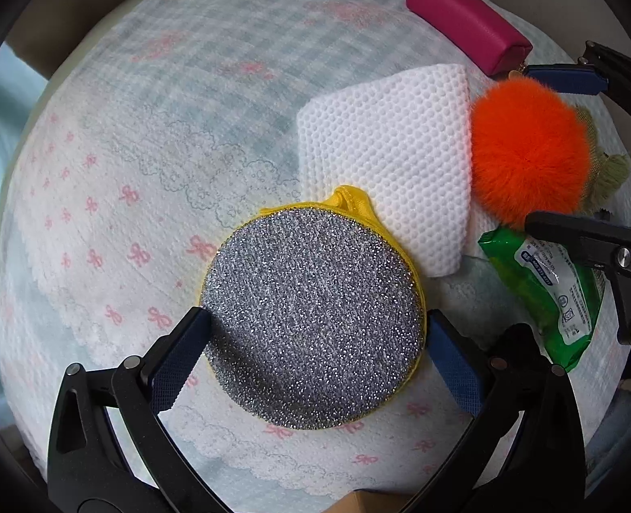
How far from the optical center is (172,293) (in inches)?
5.85

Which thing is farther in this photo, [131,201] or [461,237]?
[131,201]

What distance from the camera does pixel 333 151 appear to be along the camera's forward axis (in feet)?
0.430

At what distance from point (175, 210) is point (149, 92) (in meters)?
0.132

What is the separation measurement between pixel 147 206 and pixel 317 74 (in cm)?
16.2

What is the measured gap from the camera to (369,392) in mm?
107

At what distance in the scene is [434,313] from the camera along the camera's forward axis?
107 mm

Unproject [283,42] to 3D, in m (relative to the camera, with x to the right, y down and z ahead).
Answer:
(-0.028, -0.182, 0.152)

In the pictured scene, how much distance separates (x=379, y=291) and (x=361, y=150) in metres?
0.073

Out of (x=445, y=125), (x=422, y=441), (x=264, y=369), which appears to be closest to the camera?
(x=445, y=125)

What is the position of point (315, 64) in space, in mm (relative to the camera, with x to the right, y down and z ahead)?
(0, -149, 151)

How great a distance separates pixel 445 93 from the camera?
8.5 centimetres

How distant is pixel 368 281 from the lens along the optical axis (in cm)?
10.8

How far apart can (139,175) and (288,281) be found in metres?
0.150

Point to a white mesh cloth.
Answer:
(389, 162)

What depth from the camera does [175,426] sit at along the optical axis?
146 mm

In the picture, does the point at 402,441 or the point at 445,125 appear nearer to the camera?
the point at 445,125

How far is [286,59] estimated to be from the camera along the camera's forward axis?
15.1 cm
